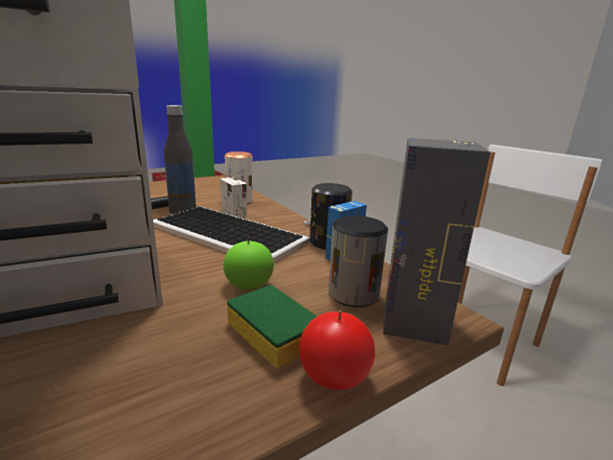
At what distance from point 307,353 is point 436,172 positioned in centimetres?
21.8

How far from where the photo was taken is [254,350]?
1.354 ft

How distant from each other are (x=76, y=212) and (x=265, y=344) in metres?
0.25

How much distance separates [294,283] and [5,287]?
1.135 ft

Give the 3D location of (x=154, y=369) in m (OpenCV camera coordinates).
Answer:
(-0.157, 0.144, 0.379)

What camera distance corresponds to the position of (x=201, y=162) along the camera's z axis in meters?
2.48

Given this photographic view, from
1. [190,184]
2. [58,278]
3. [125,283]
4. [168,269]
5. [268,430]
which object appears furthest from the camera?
[190,184]

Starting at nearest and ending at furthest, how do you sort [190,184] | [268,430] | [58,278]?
[268,430], [58,278], [190,184]

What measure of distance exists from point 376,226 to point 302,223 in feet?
1.10

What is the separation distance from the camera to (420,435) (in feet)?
3.98

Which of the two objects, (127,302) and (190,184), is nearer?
(127,302)

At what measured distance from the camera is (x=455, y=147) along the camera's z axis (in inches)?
14.63

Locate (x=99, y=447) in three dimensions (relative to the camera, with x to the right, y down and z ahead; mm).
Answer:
(-167, 175, 296)

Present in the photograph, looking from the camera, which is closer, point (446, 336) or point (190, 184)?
point (446, 336)

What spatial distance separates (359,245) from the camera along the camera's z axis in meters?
0.47

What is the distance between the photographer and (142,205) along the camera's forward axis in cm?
42.2

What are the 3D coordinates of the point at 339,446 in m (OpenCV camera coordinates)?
(0.105, 0.684, 1.164)

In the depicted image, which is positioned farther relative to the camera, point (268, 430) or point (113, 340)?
point (113, 340)

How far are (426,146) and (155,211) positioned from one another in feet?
2.18

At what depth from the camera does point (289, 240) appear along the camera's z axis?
2.204ft

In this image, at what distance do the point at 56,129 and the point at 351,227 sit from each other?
34.1cm

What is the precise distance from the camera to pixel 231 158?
866mm

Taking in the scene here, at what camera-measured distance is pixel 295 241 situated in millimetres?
676
